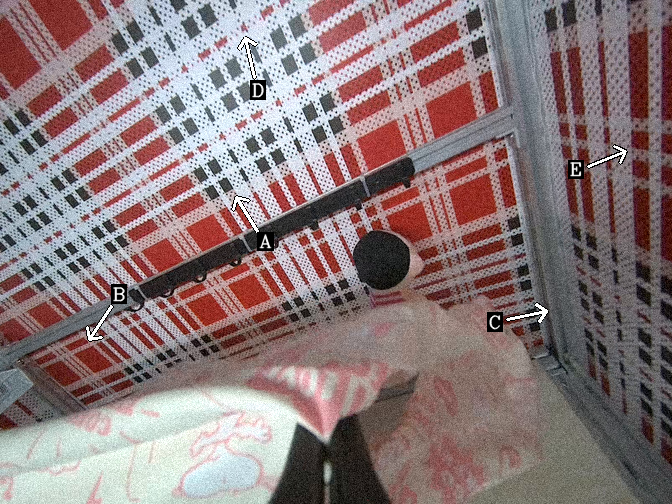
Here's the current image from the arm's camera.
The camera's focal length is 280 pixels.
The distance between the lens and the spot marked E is 31.2 cm.
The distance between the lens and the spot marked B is 67.8 cm.
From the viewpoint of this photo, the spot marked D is 41.5 cm away.
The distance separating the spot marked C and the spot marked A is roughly 63.5 cm.
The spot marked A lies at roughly 52.2 cm from the camera.
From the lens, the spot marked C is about 57.5 cm away.
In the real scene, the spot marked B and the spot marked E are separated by 103.9 cm, point to point.
